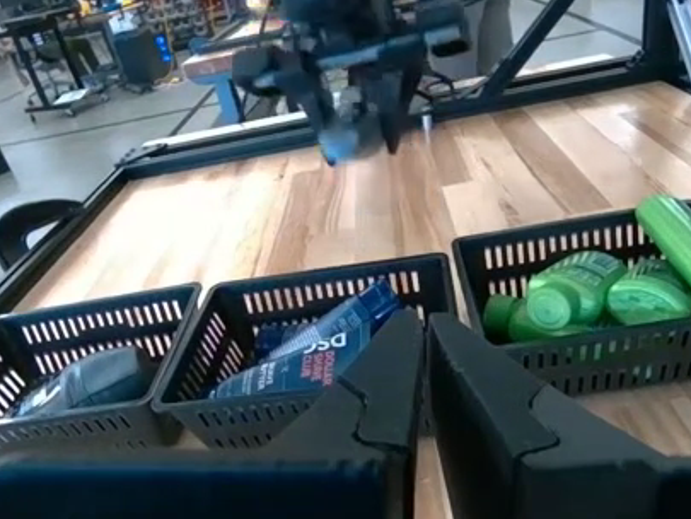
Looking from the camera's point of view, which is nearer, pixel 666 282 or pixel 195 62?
pixel 666 282

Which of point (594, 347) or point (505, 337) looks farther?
point (505, 337)

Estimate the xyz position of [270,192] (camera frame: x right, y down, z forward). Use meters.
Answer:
(-0.088, -0.080, 0.658)

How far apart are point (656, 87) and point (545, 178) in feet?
0.977

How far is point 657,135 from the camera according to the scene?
565mm

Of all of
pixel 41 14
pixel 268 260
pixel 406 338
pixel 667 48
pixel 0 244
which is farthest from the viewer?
pixel 41 14

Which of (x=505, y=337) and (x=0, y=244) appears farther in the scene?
(x=0, y=244)

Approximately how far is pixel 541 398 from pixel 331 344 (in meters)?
0.238

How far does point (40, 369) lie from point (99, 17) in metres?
4.760

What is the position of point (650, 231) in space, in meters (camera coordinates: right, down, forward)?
(0.182, -0.017, 0.318)

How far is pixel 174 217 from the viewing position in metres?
0.649

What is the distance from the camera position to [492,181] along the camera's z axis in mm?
555

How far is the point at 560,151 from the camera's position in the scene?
1.913ft

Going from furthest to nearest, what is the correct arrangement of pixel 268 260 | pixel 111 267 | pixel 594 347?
pixel 111 267 > pixel 268 260 > pixel 594 347

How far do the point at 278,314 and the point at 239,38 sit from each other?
175.3 centimetres

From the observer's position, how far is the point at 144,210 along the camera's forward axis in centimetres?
68.7

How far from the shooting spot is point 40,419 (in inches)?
11.77

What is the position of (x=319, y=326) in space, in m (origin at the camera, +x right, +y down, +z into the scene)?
(-0.014, 0.039, 0.324)

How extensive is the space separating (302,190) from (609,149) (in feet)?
1.098

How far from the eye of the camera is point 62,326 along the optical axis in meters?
0.401

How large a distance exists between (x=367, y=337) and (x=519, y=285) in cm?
12.0

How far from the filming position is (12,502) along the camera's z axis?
0.036m

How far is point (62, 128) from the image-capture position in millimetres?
5024
